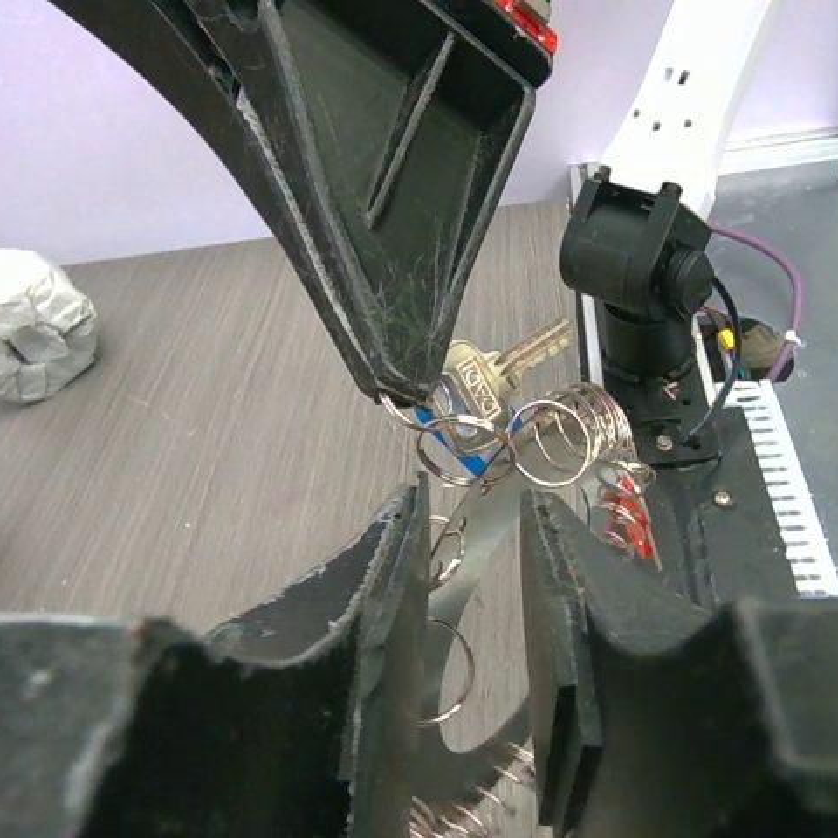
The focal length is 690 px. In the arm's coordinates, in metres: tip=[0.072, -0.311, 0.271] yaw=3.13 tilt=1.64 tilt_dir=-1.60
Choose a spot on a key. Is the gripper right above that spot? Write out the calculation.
Key: at (480, 383)
Going straight down, the gripper lands at: (586, 818)
Gap right in the picture ≈ 0.003 m
Gap up in the picture ≈ 0.025 m
Picture right, in the arm's axes = (cos(yaw), sin(yaw)) = (cos(3.13), sin(3.13)) = (-1.000, 0.012)
Picture up, in the arm's axes = (-sin(yaw), cos(yaw)) = (-0.012, -1.000)
Move = gap right × picture right + gap up × picture up = 0.003 × (-1.000, 0.012) + 0.025 × (-0.012, -1.000) = (-0.003, -0.025) m
New position = tip + move = (0.072, -0.311) + (-0.003, -0.025) = (0.069, -0.336) m
Length of the move = √((-0.003)² + (-0.025)²) = 0.025 m
Lined up (within 0.02 m)? 0.025 ≥ 0.02, so no
